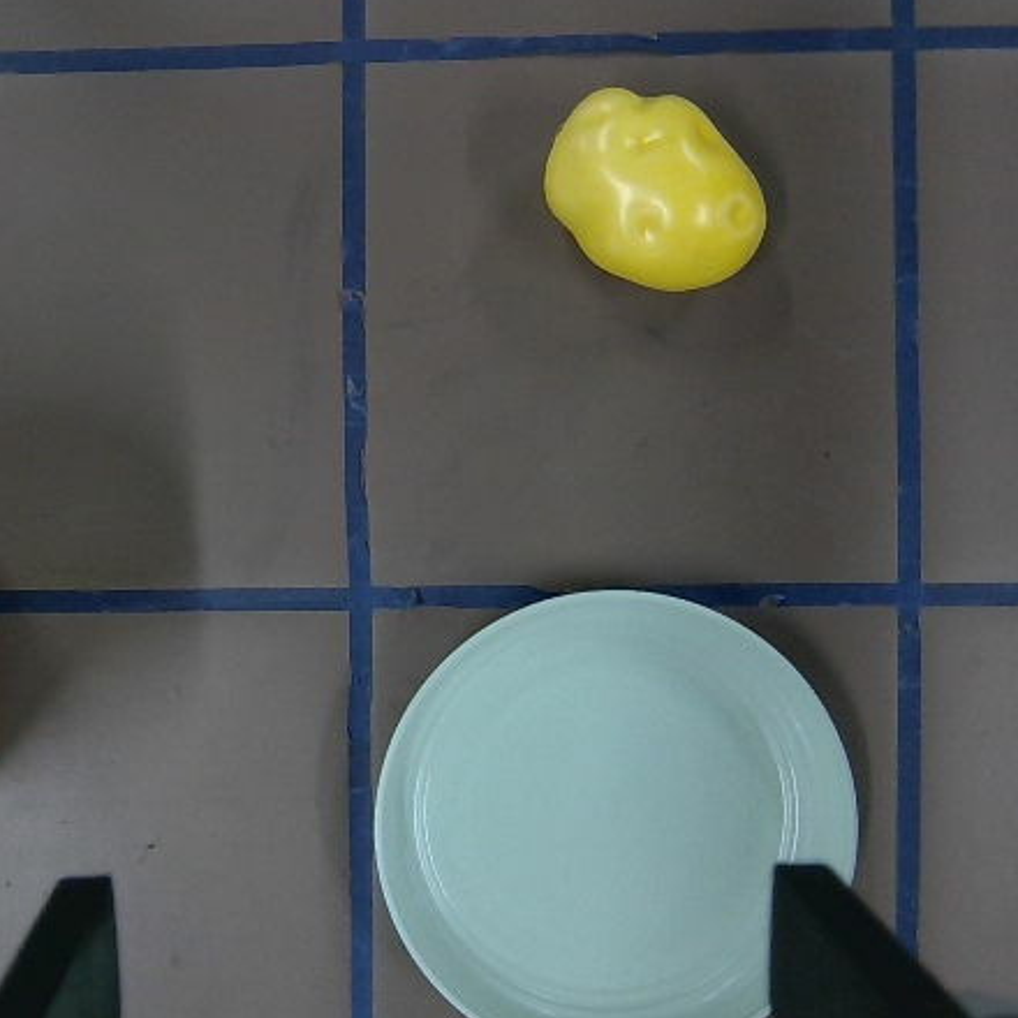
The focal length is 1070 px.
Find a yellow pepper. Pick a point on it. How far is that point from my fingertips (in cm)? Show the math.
Where the fingertips would meet: at (437, 899), depth ≈ 16.0 cm
Yellow pepper: at (646, 181), depth ≈ 42.6 cm
Forward = object depth − fingertip depth = 42.6 − 16.0 = 26.6 cm
Right of the fingertips ≈ 10.1 cm
Down from the fingertips ≈ -18.6 cm
Straight-line distance = √(forward² + right² + down²) = √(26.6² + 10.1² + (-18.6)²) = 34.0 cm
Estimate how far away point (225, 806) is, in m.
0.482
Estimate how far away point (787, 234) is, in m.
0.468
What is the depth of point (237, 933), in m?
0.483
